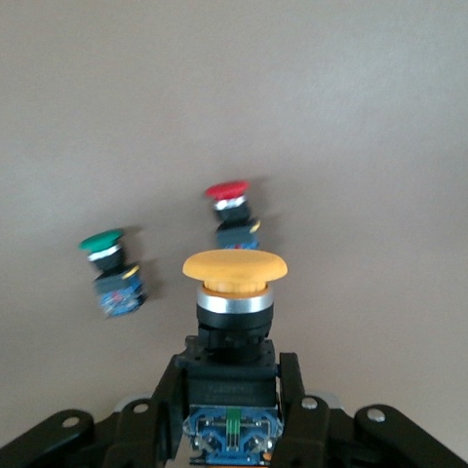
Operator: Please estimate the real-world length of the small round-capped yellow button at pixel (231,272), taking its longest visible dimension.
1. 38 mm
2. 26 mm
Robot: 1
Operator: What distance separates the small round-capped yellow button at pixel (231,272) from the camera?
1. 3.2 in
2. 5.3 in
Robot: 2
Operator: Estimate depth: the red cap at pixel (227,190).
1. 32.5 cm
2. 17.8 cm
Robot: 1
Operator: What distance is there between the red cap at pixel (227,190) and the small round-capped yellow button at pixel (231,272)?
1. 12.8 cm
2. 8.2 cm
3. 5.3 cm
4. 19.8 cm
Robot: 4
